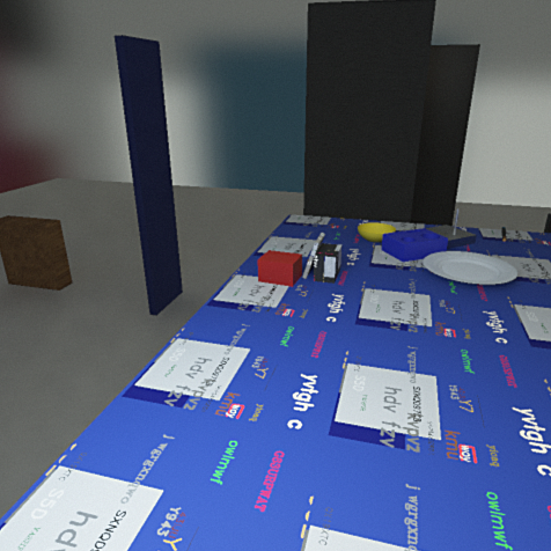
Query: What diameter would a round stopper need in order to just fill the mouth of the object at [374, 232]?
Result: 87 mm
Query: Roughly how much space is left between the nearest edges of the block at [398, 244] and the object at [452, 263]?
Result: 10 mm
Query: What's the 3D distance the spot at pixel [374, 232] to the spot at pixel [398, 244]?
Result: 167 mm
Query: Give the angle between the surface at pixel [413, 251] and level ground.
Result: 90°
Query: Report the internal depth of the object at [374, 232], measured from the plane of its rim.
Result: 23 mm
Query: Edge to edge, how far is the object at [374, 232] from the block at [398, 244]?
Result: 26 mm
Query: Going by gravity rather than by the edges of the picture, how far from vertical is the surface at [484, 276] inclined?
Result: 84°
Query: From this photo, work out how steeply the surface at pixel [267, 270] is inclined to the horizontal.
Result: 90°
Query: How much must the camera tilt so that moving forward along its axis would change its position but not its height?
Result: 23°
